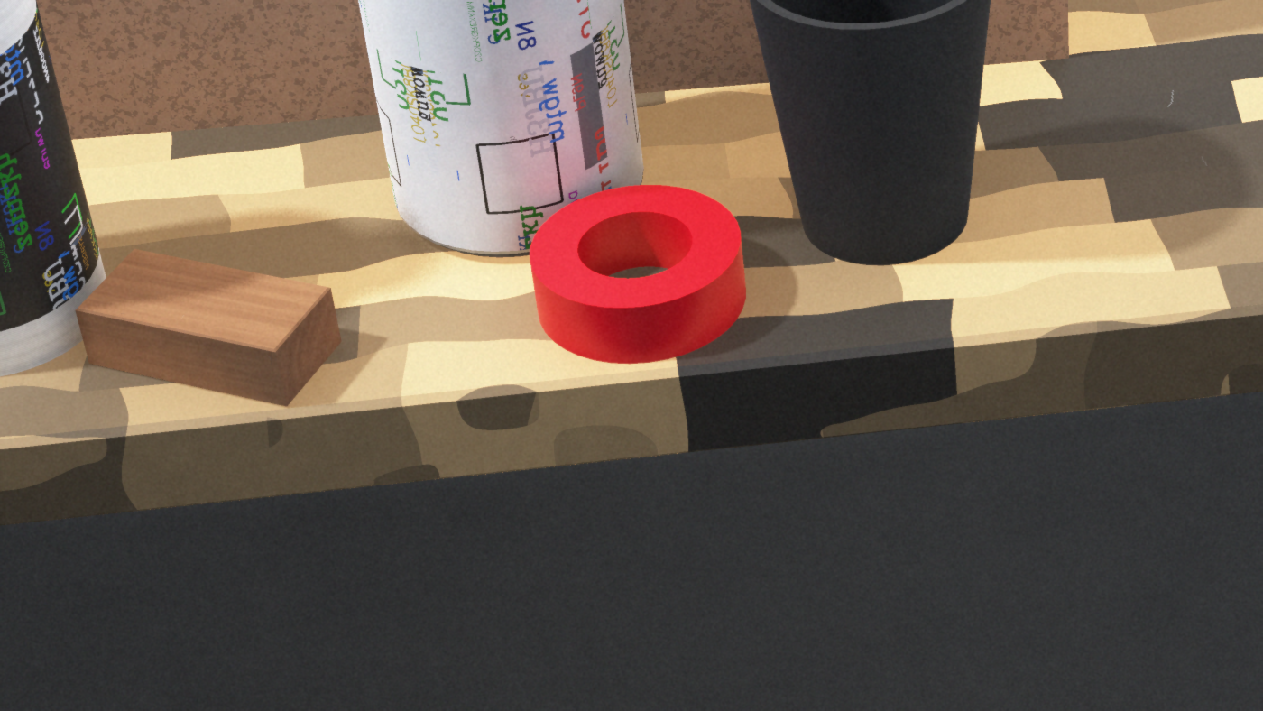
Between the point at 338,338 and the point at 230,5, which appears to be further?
the point at 230,5

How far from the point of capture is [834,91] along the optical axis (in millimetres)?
816

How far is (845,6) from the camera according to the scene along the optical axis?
2.834 ft

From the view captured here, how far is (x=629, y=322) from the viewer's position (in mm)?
824

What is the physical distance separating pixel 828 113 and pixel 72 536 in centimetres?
107.6

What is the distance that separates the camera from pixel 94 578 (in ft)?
5.836

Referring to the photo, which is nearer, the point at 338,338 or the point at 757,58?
the point at 338,338

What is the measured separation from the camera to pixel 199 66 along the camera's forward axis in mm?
938

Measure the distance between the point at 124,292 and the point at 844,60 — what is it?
210 mm

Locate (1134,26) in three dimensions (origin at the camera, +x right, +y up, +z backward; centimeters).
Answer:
(15.5, 10.2, -94.3)

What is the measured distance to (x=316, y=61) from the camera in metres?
0.936

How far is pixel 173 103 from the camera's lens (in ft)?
3.103

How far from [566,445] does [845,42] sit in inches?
5.33

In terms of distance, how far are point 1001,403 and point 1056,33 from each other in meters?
0.145

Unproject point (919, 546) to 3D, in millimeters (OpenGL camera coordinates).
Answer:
(163, -108, -1727)

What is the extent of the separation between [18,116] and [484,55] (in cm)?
12.6

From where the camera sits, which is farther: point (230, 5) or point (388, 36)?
point (230, 5)

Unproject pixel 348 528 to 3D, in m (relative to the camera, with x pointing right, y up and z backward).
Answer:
(-0.166, -0.101, -1.792)

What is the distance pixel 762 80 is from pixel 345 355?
172 millimetres

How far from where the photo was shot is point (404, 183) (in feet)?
2.878

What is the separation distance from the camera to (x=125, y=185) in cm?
93.0
